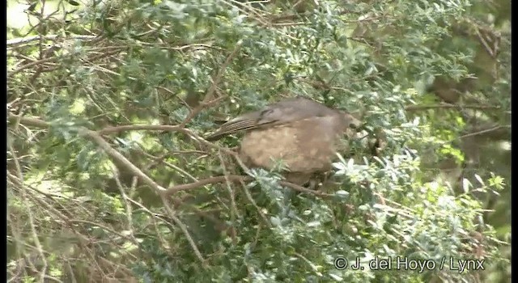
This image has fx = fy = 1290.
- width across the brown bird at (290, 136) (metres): 0.10
